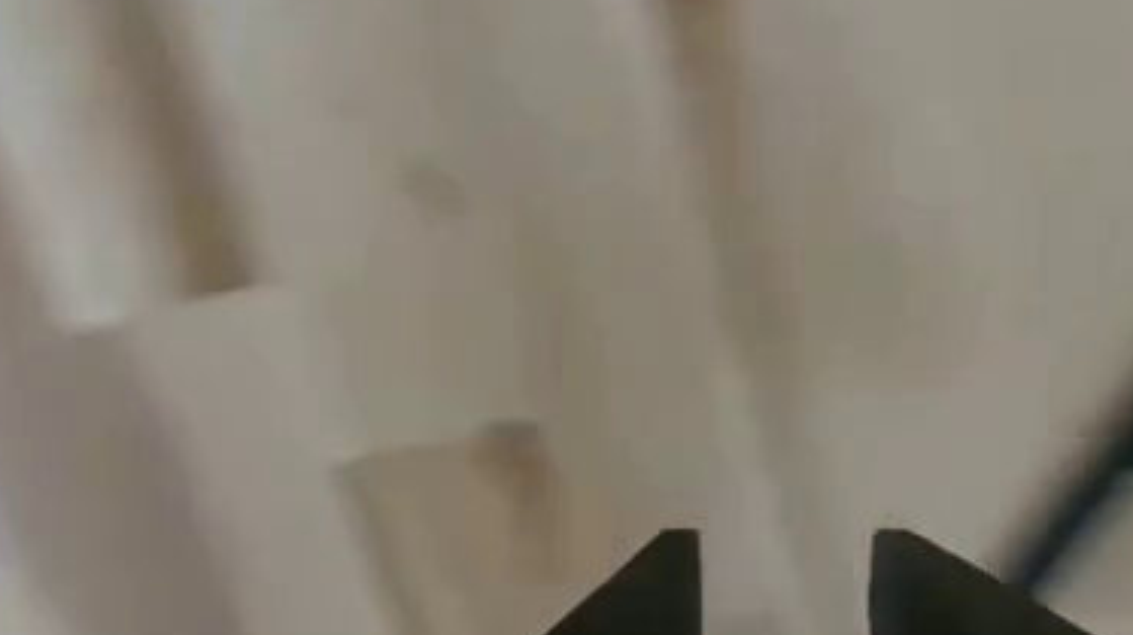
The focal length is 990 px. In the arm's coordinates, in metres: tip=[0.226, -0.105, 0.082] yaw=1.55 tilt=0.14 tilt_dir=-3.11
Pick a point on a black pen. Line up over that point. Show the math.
Black pen: at (1107, 475)
Where the gripper would land: (766, 392)
Gap right in the image ≈ 0.077 m
Gap up in the image ≈ -0.020 m
Image right, in the arm's axes = (cos(yaw), sin(yaw)) = (cos(1.55), sin(1.55)) = (0.021, 1.000)
Image up, in the arm's axes = (-sin(yaw), cos(yaw)) = (-1.000, 0.021)
Move = gap right · image right + gap up · image up = 0.077 · (0.021, 1.000) + (-0.020) · (-1.000, 0.021) = (0.022, 0.077) m
New position = tip + move = (0.226, -0.105) + (0.022, 0.077) = (0.248, -0.028) m
Length of the move = √(0.022² + 0.077²) = 0.080 m
Lined up already (within 0.02 m)? 0.080 ≥ 0.02, so no
